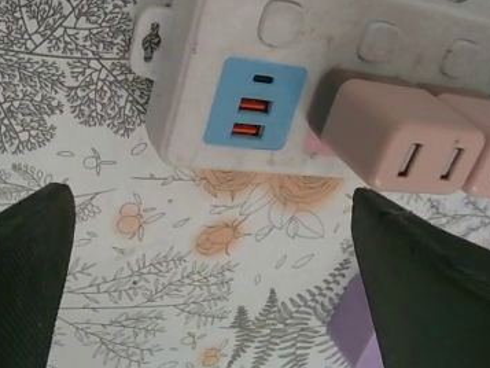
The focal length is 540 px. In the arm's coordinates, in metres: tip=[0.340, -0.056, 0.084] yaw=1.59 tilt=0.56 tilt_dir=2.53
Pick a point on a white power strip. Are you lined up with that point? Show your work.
White power strip: at (240, 4)
Spot straight below the gripper: (166, 131)
Error right in the image ≈ 0.026 m
Error up in the image ≈ 0.043 m
Image right, in the arm's axes = (cos(yaw), sin(yaw)) = (cos(1.59), sin(1.59)) = (-0.019, 1.000)
Image up, in the arm's axes = (-sin(yaw), cos(yaw)) = (-1.000, -0.019)
Move = error right · image right + error up · image up = 0.026 · (-0.019, 1.000) + 0.043 · (-1.000, -0.019) = (-0.043, 0.025) m
Target = tip + move = (0.340, -0.056) + (-0.043, 0.025) = (0.297, -0.031) m
Length of the move = √((-0.043)² + 0.025²) = 0.050 m
Lined up (within 0.02 m)? 0.050 ≥ 0.02, so no
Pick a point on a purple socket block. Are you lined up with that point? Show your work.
Purple socket block: at (350, 327)
Spot straight below the gripper: (166, 131)
Error right in the image ≈ 0.105 m
Error up in the image ≈ -0.146 m
Image right, in the arm's axes = (cos(yaw), sin(yaw)) = (cos(1.59), sin(1.59)) = (-0.019, 1.000)
Image up, in the arm's axes = (-sin(yaw), cos(yaw)) = (-1.000, -0.019)
Move = error right · image right + error up · image up = 0.105 · (-0.019, 1.000) + (-0.146) · (-1.000, -0.019) = (0.144, 0.108) m
Target = tip + move = (0.340, -0.056) + (0.144, 0.108) = (0.484, 0.052) m
Length of the move = √(0.144² + 0.108²) = 0.180 m
Lined up (within 0.02 m)? 0.180 ≥ 0.02, so no
